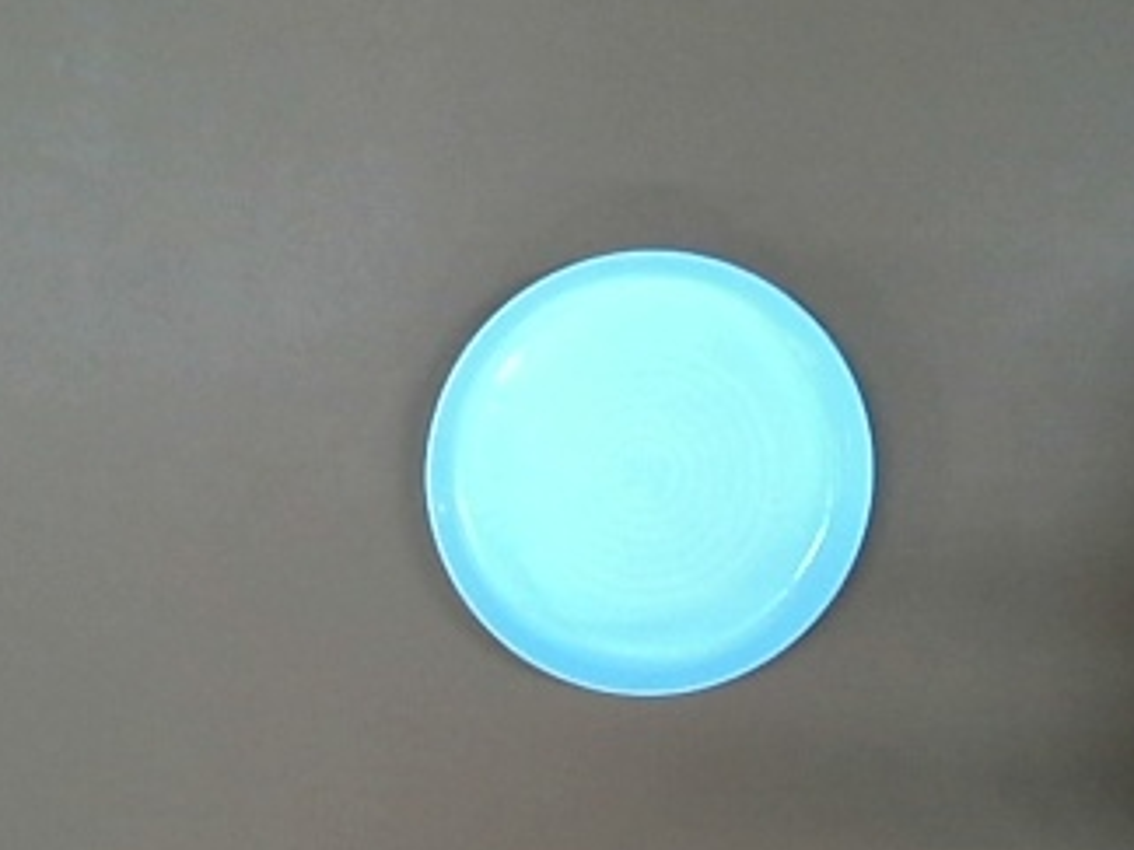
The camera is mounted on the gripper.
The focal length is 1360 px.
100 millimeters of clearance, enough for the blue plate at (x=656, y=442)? No
